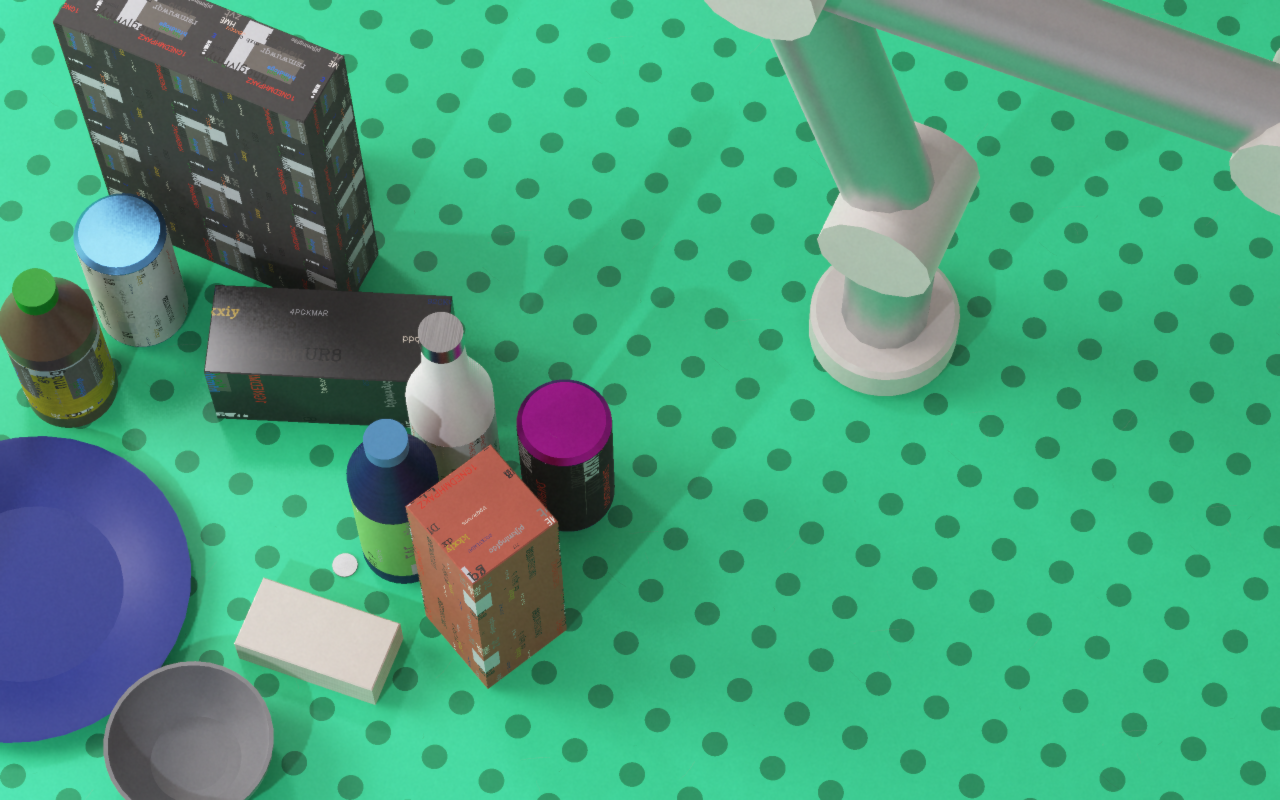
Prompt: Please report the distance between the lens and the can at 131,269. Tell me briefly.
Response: The range from the camera to the can at 131,269 is 2.25 meters.

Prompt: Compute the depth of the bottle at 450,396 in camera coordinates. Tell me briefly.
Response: The estimated depth of the bottle at 450,396 from the camera is 2.15 meters.

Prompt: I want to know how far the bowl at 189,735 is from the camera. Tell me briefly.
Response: In camera coordinates, the bowl at 189,735 has a depth of 2.22 meters.

